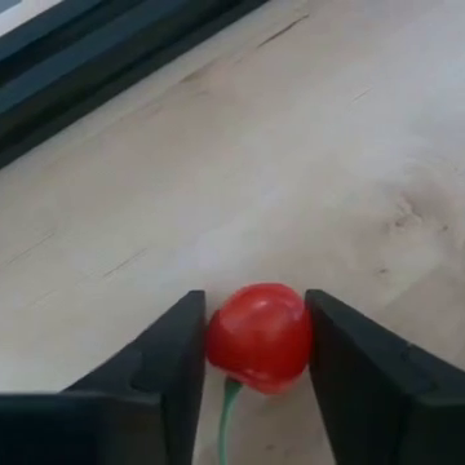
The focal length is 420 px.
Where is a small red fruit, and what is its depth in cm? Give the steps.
Position in the image: (258, 340)
Edges: (235, 377), (293, 290)
Size in the image = √((293 - 235)² + (377 - 290)²) = 105 px
Actual size ≈ 2.4 cm
Depth = focal length × actual size / size in the image = 420 × 2.4 / 105 = 9.6 cm
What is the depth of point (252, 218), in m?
0.108
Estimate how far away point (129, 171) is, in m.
0.110
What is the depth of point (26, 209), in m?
0.108
